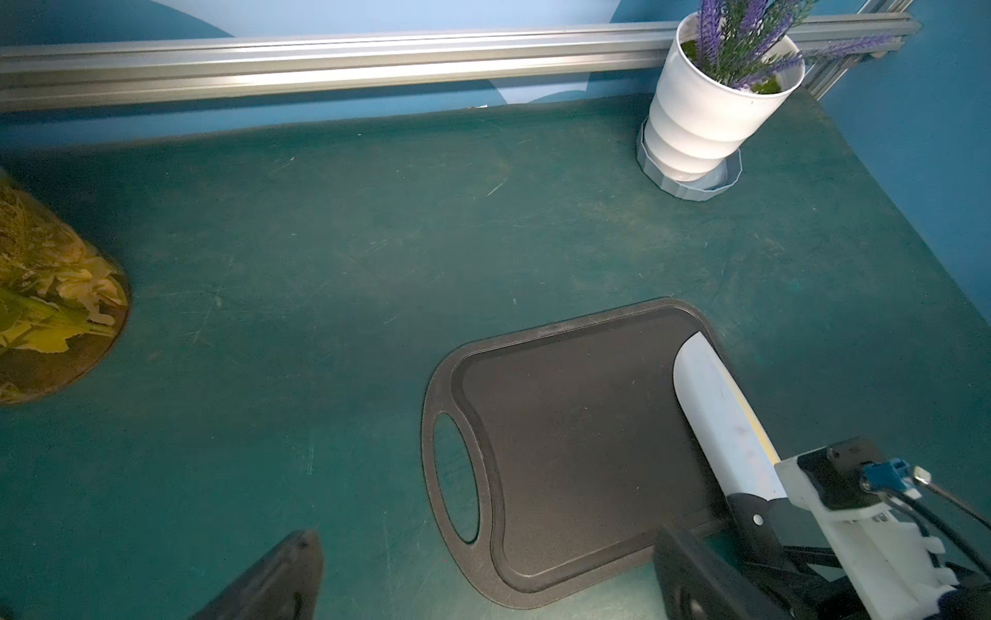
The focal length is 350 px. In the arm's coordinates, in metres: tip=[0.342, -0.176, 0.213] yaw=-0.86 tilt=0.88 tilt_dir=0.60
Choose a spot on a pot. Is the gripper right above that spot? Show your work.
Pot: pixel (703, 118)
Spot straight below the gripper: (456, 500)
Gap right in the picture ≈ 0.227 m
Gap up in the picture ≈ 0.320 m
Picture right, in the arm's axes = (cos(yaw), sin(yaw)) = (cos(-0.86), sin(-0.86)) = (0.652, -0.758)
Picture up, in the arm's axes = (-sin(yaw), cos(yaw)) = (0.758, 0.652)
Move = gap right × picture right + gap up × picture up = 0.227 × (0.652, -0.758) + 0.320 × (0.758, 0.652) = (0.391, 0.037) m
Goal = tip + move = (0.342, -0.176) + (0.391, 0.037) = (0.733, -0.139) m
Distance to move = √(0.391² + 0.037²) = 0.393 m
Lined up (within 0.02 m)? 0.393 ≥ 0.02, so no
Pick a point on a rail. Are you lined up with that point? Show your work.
Rail: pixel (322, 60)
Spot straight below the gripper: (456, 500)
Gap right in the picture ≈ -0.145 m
Gap up in the picture ≈ 0.361 m
Picture right, in the arm's axes = (cos(yaw), sin(yaw)) = (cos(-0.86), sin(-0.86)) = (0.652, -0.758)
Picture up, in the arm's axes = (-sin(yaw), cos(yaw)) = (0.758, 0.652)
Move = gap right × picture right + gap up × picture up = -0.145 × (0.652, -0.758) + 0.361 × (0.758, 0.652) = (0.179, 0.345) m
Goal = tip + move = (0.342, -0.176) + (0.179, 0.345) = (0.521, 0.169) m
Distance to move = √(0.179² + 0.345²) = 0.389 m
Lined up (within 0.02 m)? 0.389 ≥ 0.02, so no
